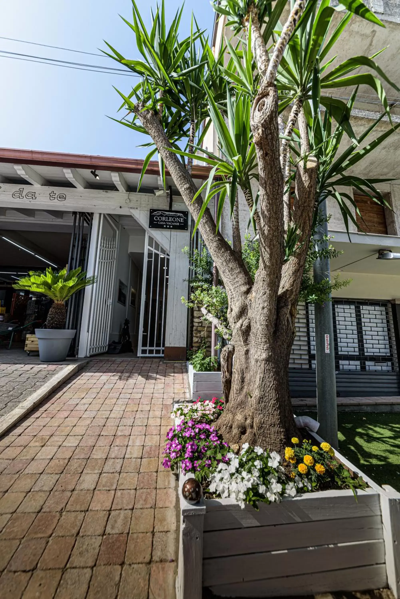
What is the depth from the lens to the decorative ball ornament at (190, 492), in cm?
132.5
